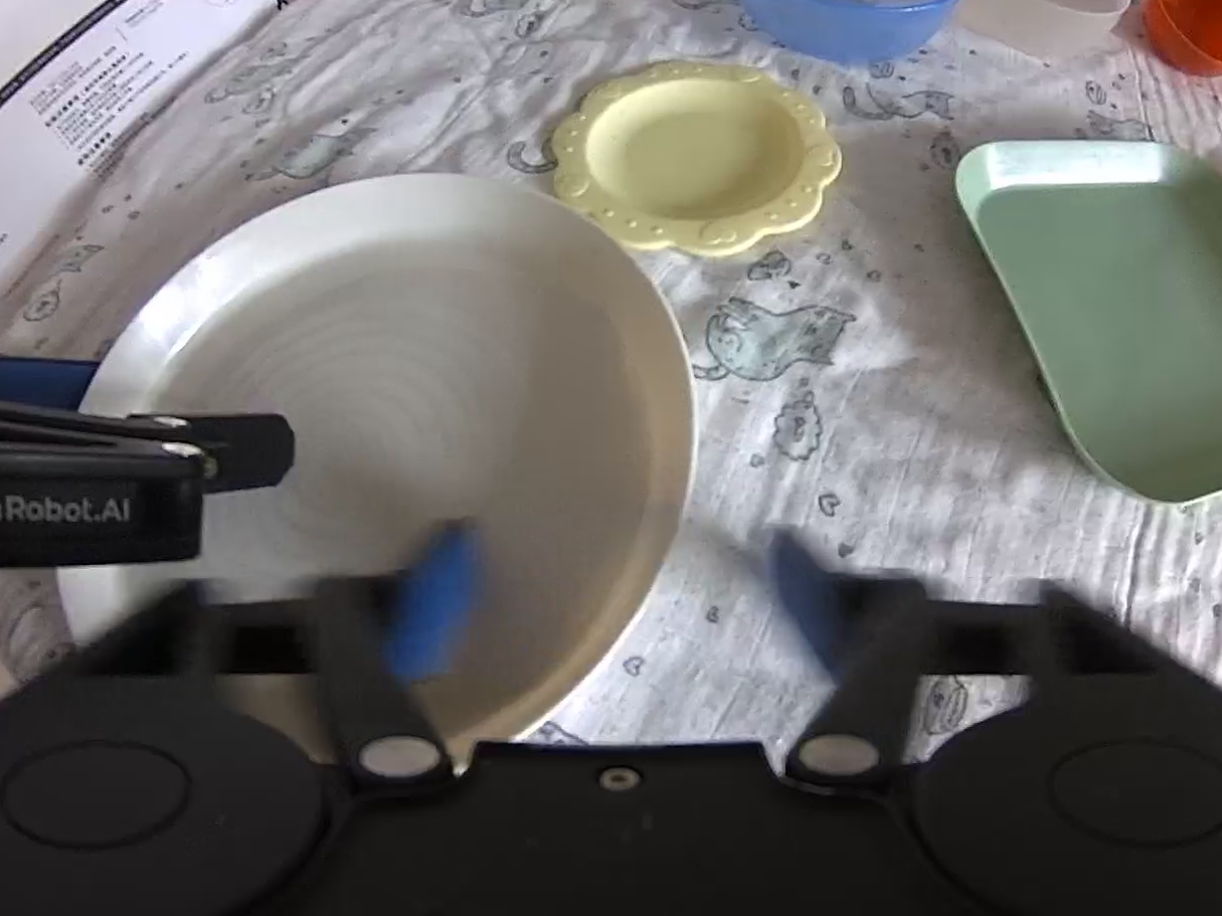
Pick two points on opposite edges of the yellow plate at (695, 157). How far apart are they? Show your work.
Real size ≈ 10.0 cm
Edges: (551, 150), (840, 169)
Size in the image = √((840 − 551)² + (169 − 150)²) = 290 px
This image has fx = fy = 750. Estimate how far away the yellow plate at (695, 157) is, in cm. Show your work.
Distance = focal length × real size ÷ size in the image = 750 × 10.0 ÷ 290 = 25.9 cm
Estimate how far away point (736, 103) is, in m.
0.265
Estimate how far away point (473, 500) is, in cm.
18.2
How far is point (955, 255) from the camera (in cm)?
22.1
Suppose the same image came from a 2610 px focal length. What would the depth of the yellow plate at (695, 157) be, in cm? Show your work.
Distance = focal length × real size ÷ size in the image = 2610 × 10.0 ÷ 290 = 90.0 cm
